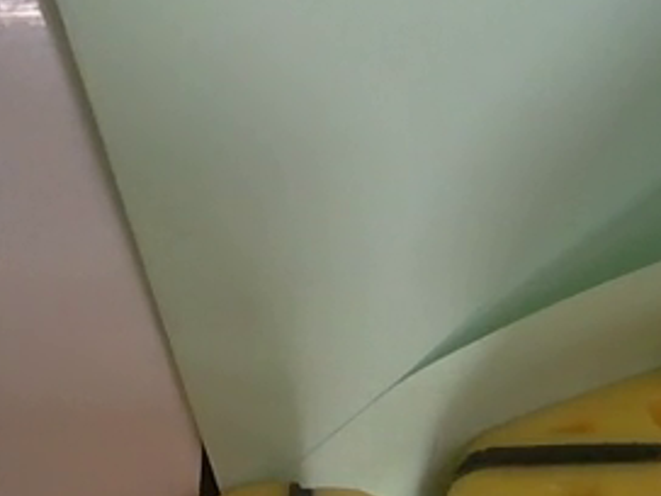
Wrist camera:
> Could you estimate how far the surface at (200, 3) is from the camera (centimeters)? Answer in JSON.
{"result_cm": 7.5}
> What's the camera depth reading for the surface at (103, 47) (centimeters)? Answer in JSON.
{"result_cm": 7.0}
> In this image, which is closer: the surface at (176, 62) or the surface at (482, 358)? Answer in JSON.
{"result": "surface at (176, 62)"}
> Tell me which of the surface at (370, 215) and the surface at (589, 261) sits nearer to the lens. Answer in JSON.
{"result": "surface at (370, 215)"}
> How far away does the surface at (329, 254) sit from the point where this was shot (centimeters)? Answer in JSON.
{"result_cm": 9.1}
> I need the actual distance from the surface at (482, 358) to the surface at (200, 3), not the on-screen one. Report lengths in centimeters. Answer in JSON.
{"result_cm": 5.5}
